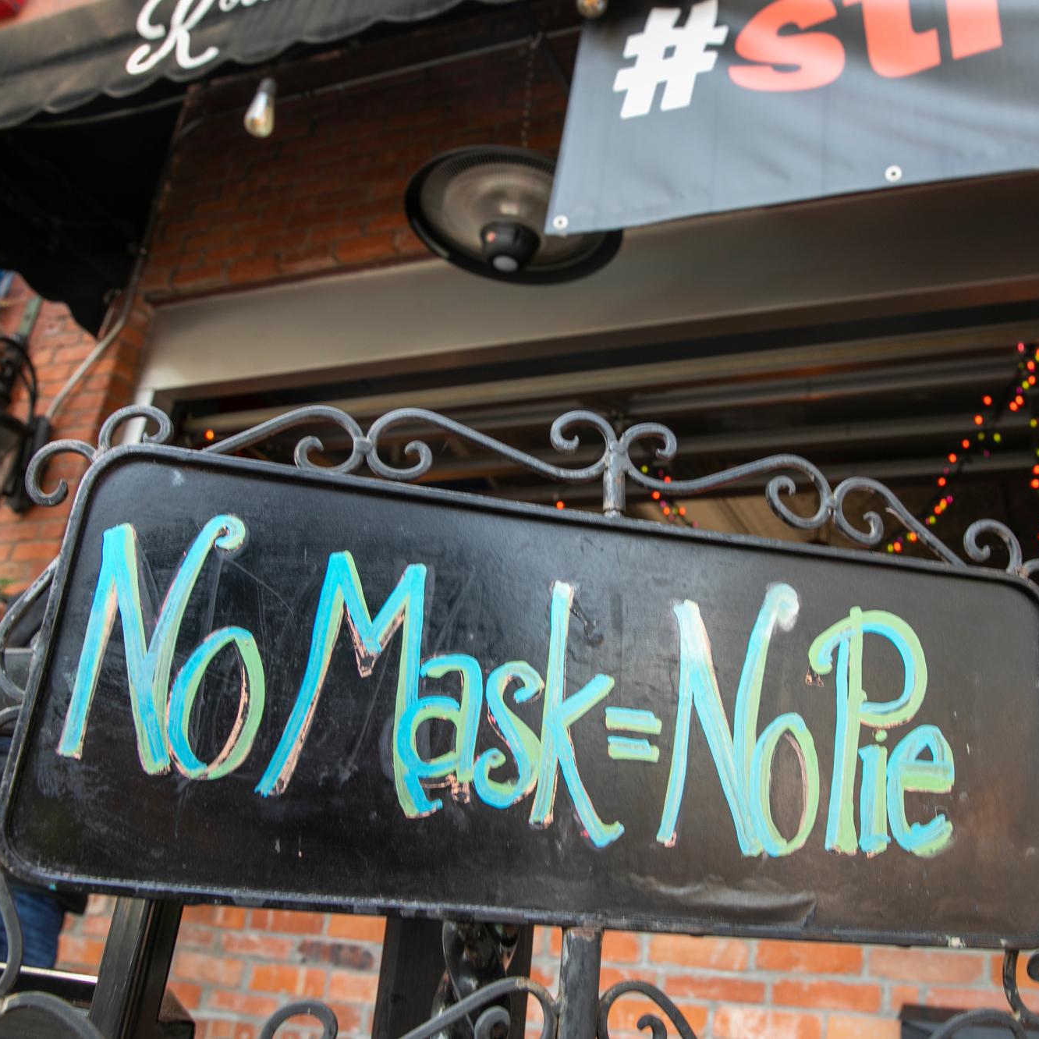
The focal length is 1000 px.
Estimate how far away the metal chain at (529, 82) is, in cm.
333.2
